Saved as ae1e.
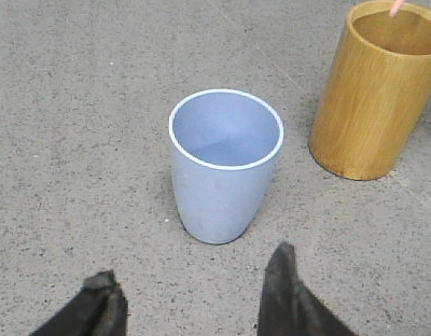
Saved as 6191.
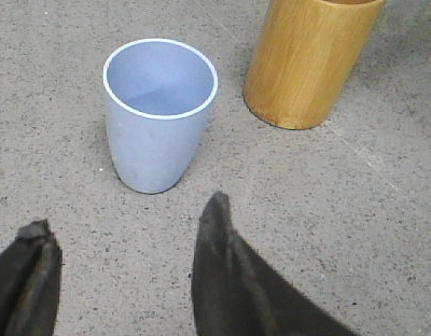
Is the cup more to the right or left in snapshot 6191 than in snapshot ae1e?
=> left
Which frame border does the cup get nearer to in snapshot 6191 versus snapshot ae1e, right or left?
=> left
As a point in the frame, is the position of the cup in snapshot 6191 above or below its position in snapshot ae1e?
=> above
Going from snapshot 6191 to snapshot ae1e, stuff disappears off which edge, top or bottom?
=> bottom
